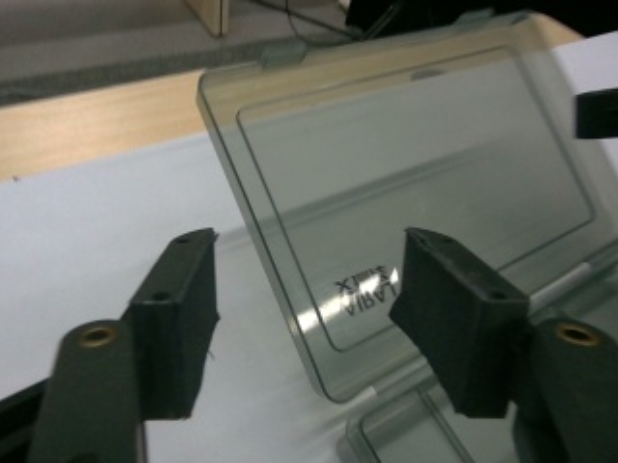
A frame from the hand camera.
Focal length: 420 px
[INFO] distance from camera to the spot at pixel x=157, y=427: 0.207 metres
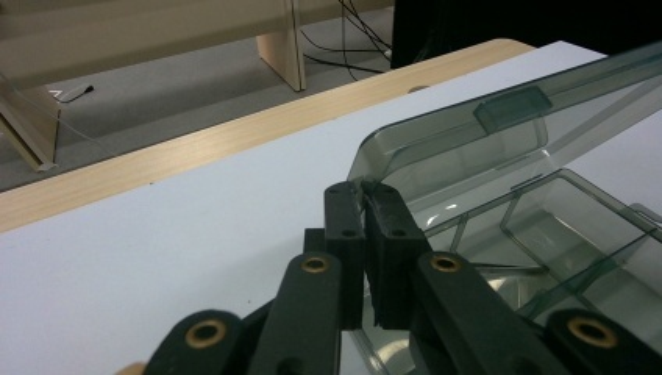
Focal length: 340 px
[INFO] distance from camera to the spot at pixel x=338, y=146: 0.362 metres
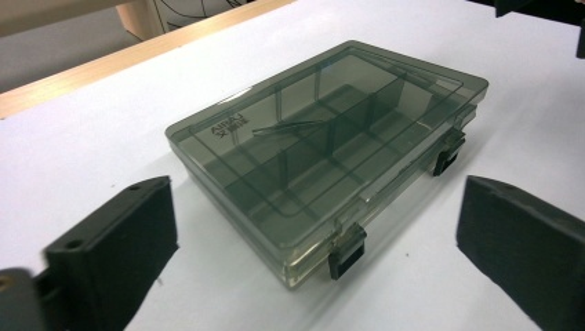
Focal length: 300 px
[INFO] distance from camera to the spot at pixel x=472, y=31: 0.339 metres
